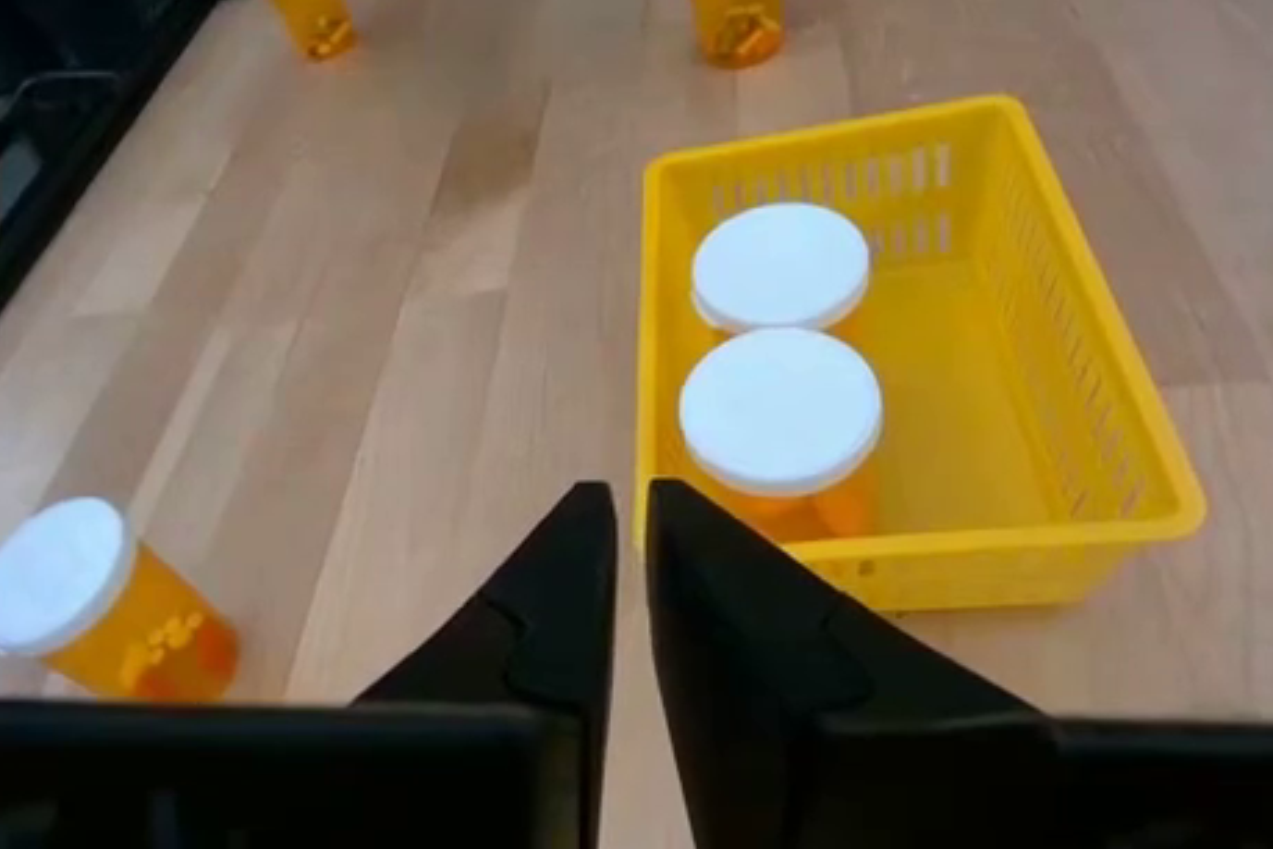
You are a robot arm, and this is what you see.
If the basket at (1035, 467) stays put, which way does the white cap at (780, 403) go to reach it, right or left? Right
Is the white cap at (780, 403) wider than 0.7 in in width? Yes
